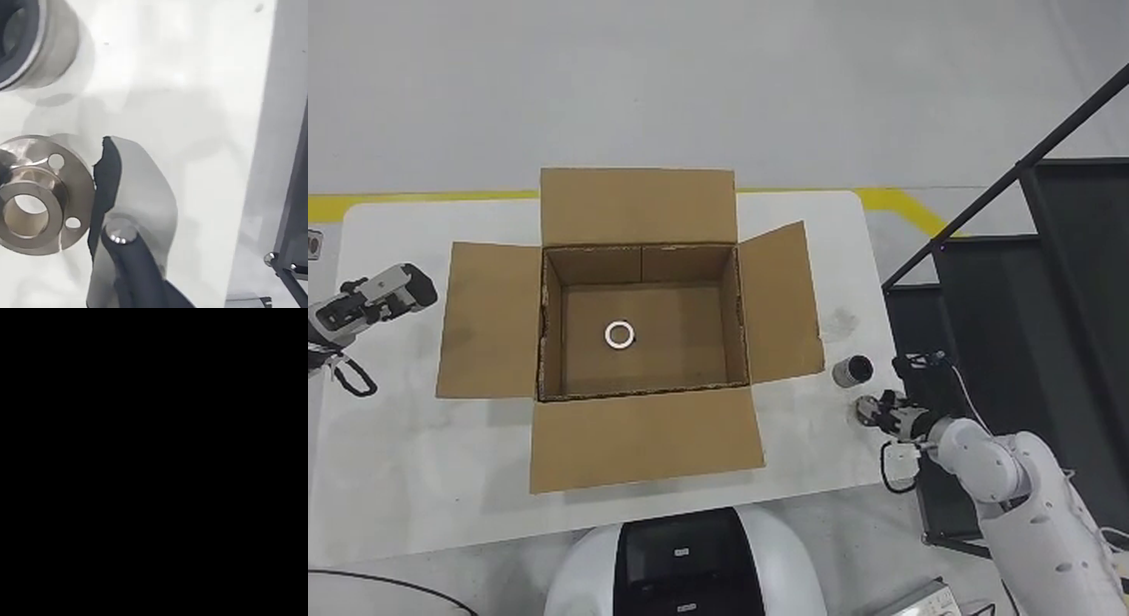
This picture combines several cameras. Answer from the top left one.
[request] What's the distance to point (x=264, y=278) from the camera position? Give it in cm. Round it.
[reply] Depth: 87 cm.
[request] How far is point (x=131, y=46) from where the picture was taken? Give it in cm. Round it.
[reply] Around 16 cm.
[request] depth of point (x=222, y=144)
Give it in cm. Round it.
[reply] Maybe 17 cm.
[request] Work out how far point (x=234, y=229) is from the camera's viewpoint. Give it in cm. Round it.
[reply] I'd say 19 cm.
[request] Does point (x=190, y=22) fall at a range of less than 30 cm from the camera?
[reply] yep
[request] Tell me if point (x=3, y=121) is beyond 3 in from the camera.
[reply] yep
